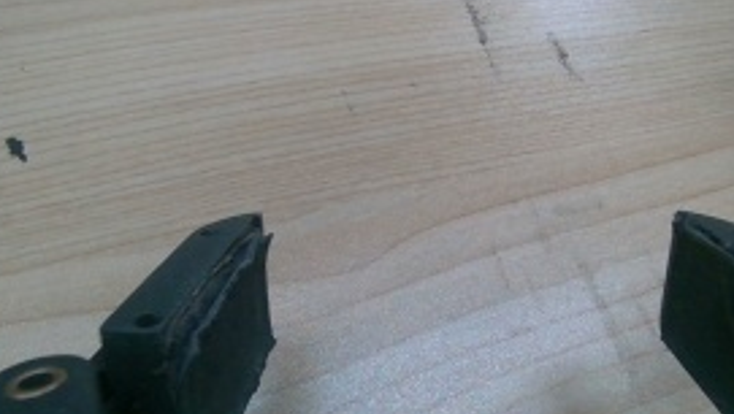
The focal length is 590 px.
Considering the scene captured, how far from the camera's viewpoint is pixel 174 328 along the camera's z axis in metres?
0.068

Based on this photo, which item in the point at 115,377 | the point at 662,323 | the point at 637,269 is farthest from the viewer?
the point at 637,269

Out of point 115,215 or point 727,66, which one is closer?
point 115,215

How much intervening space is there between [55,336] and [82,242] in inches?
0.86

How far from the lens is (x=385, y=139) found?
15.1cm

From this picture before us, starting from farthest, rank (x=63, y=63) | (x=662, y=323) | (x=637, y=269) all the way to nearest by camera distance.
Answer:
(x=63, y=63), (x=637, y=269), (x=662, y=323)

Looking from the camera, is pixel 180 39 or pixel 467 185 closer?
pixel 467 185

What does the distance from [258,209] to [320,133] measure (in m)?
0.026

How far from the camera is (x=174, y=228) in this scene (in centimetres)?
13.8

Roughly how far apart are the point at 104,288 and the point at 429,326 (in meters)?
0.071

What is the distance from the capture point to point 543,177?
145mm

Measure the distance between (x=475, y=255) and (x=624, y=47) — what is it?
8.4 cm

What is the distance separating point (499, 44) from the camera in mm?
168

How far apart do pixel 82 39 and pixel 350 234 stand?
9.6 centimetres

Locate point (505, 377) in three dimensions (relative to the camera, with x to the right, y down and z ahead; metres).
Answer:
(0.029, 0.036, 0.120)

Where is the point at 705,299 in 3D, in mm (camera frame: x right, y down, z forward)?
(51, 14, 85)

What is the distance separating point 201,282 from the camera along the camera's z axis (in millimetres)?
76

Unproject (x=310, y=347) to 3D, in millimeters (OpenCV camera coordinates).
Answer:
(-12, 30, 124)

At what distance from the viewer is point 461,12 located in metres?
0.174

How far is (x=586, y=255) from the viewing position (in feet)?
0.441

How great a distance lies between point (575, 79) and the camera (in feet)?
0.530

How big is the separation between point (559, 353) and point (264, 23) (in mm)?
120

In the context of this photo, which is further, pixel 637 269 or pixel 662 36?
pixel 662 36
